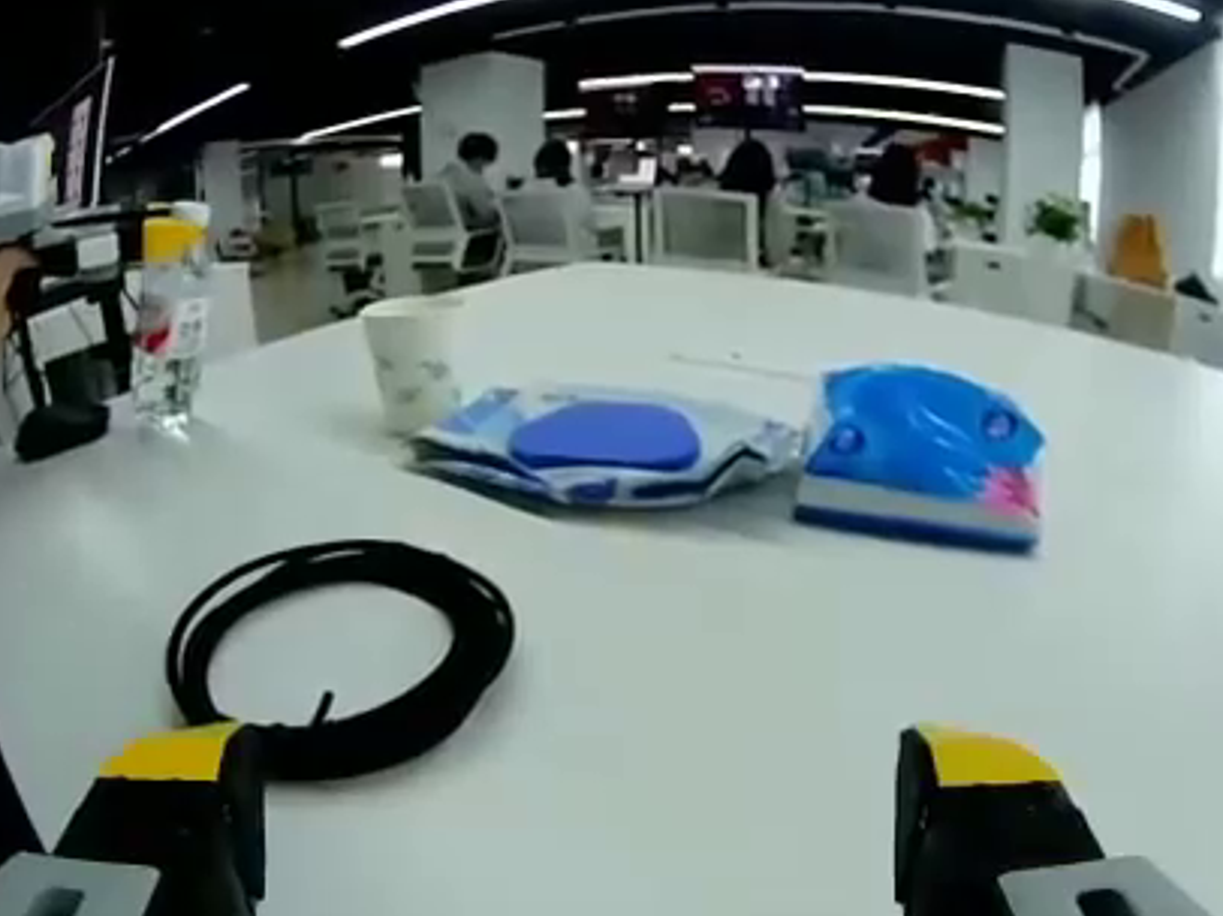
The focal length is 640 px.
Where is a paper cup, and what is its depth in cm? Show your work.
Pixel: (405, 329)
Edge pixels: (375, 364), (450, 364)
Size in pixels = 450 - 375 = 75 px
Actual size ≈ 4.9 cm
Distance from the camera = focal length * actual size / size in pixels = 640 * 4.9 / 75 = 41.8 cm
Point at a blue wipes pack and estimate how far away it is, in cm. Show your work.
Pixel: (558, 444)
Edge pixels: (417, 435), (793, 459)
Size in pixels = sqrt((793 - 417)^2 + (459 - 435)^2) = 377 px
Actual size ≈ 20.6 cm
Distance from the camera = focal length * actual size / size in pixels = 640 * 20.6 / 377 = 35.0 cm
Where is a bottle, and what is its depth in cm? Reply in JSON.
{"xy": [170, 320], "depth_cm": 39.2}
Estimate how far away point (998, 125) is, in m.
4.124
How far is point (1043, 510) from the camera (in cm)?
29.8
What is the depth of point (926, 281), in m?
2.479
